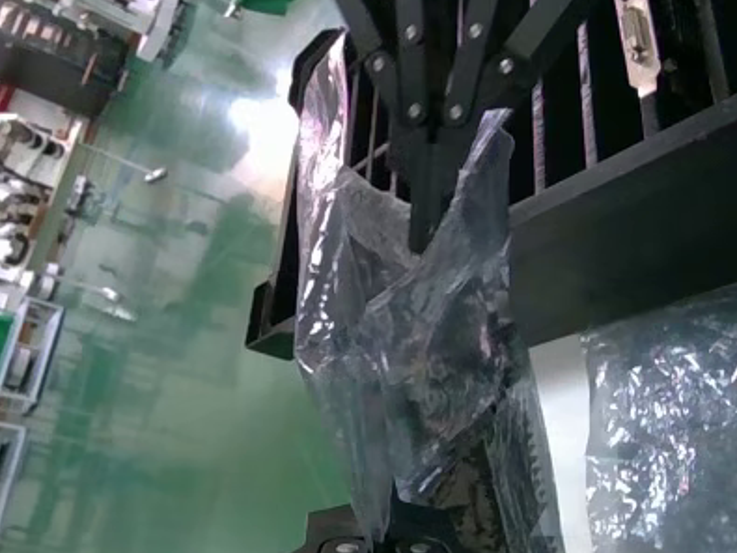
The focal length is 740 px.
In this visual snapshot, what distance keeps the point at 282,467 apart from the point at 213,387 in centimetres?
81.7

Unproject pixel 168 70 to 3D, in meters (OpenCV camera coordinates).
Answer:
(-1.780, -1.838, 6.373)

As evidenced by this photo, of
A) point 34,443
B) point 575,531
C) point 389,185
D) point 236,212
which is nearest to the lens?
point 575,531

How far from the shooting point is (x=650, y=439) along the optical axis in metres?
0.443

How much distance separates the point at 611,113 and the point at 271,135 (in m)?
3.381

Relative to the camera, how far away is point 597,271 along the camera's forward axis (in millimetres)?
449

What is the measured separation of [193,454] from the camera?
315.1cm

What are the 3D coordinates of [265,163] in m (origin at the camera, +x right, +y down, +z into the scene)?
(-0.510, -0.562, 3.601)

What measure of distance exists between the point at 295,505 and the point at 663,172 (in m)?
2.173

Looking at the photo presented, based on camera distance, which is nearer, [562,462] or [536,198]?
[536,198]

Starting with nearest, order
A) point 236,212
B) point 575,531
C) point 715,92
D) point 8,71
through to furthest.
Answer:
point 715,92 < point 575,531 < point 236,212 < point 8,71

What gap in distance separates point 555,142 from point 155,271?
4.379 m

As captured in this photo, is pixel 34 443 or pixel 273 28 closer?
pixel 273 28

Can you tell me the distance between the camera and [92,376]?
500.7 cm

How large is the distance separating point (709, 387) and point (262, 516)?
2266mm

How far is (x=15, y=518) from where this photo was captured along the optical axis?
5.551 meters

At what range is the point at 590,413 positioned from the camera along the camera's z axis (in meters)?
0.485

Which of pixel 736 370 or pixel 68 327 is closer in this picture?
pixel 736 370

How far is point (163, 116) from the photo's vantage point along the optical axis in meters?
5.996

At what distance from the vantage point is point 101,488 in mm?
4020

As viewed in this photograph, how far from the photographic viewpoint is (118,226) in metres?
5.921

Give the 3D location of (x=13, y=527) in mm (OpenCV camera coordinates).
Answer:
(-2665, 1883, 5510)

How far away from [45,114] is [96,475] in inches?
200.29
